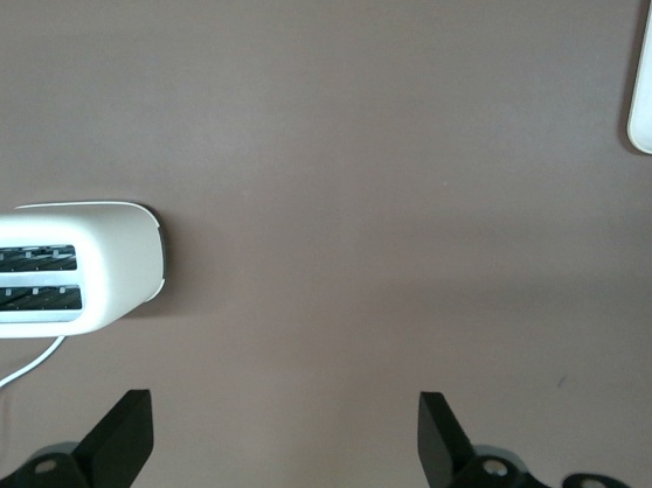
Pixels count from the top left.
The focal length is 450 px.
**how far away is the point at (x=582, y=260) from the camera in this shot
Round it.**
About 60cm.

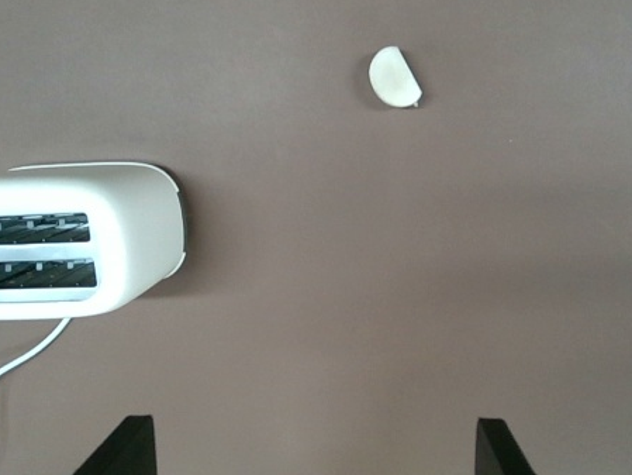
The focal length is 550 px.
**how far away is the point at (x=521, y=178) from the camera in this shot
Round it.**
About 60cm.

